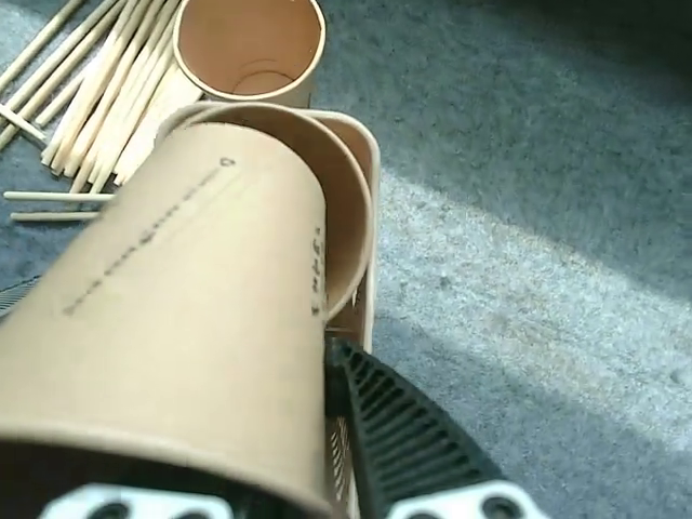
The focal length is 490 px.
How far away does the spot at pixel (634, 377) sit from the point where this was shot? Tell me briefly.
The spot at pixel (634, 377) sits 12.6 in from the camera.
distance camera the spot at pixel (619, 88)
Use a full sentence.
Seen from the camera, the spot at pixel (619, 88) lies at a depth of 13.9 in.
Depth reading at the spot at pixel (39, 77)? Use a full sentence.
The distance between the lens and the spot at pixel (39, 77) is 12.6 in.
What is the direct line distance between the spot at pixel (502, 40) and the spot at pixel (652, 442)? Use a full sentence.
Measured point to point, the spot at pixel (502, 40) and the spot at pixel (652, 442) are 11.4 in apart.
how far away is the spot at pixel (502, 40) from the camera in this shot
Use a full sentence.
The z-distance from the camera to the spot at pixel (502, 40) is 13.7 in.
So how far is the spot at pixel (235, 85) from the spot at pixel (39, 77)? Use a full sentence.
From the spot at pixel (235, 85) to the spot at pixel (39, 77) it is 5.1 in.
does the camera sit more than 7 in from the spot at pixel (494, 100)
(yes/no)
yes
